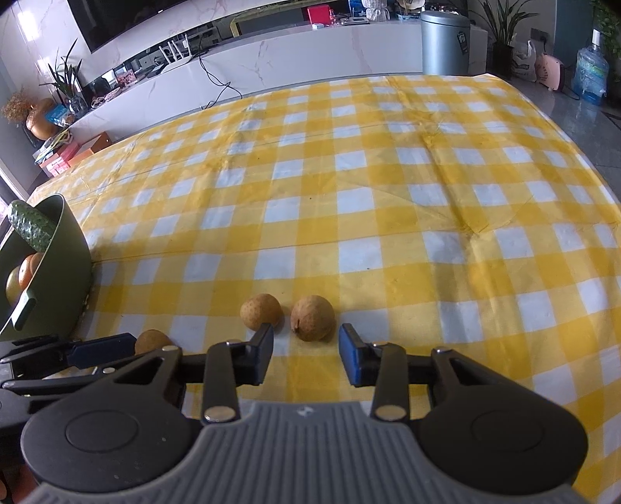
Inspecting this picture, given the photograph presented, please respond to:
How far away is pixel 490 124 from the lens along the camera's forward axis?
0.270 metres

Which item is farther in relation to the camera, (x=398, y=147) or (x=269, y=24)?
(x=269, y=24)

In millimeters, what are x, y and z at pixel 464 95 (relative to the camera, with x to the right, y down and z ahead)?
(225, -234, 318)

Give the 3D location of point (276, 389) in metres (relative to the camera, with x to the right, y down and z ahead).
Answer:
(-0.018, 0.077, 0.162)

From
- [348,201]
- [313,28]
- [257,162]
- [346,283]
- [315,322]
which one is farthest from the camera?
[313,28]

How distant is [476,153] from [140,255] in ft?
1.153

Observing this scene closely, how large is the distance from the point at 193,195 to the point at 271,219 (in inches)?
4.18

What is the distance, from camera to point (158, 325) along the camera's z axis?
0.664 ft

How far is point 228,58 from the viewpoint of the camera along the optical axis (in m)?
1.253

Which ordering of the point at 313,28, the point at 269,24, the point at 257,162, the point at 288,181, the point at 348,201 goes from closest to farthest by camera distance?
the point at 348,201 < the point at 288,181 < the point at 257,162 < the point at 313,28 < the point at 269,24

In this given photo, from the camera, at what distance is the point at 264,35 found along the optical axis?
127.0 cm

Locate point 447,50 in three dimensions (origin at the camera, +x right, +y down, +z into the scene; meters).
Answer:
(0.652, -0.975, 0.959)

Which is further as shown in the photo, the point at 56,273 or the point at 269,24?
the point at 269,24

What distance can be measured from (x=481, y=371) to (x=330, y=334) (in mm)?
111

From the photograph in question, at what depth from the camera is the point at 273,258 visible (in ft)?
0.712

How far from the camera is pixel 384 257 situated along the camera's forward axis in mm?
196

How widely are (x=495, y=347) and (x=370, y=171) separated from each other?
0.596 ft

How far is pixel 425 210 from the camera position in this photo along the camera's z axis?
0.700 feet

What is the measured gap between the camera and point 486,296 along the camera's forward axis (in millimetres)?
164

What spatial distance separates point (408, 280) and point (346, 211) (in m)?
0.078

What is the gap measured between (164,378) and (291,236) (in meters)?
0.169

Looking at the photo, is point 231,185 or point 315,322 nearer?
point 315,322

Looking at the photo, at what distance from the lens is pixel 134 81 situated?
141.2cm
